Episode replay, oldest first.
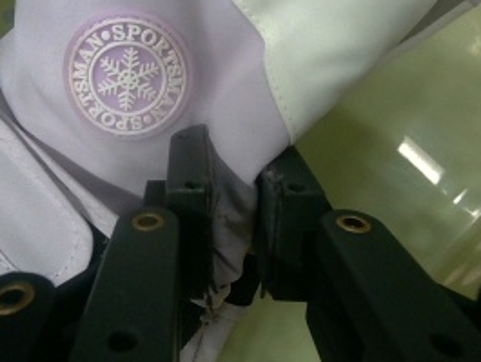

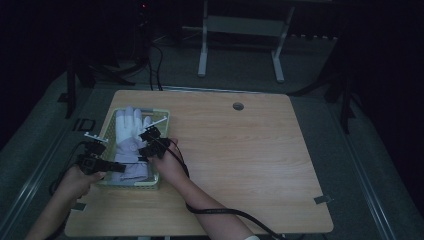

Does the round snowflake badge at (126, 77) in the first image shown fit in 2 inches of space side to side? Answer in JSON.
{"estimate": true}
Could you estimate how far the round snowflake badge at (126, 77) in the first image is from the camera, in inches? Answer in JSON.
{"estimate_in": 3.6}
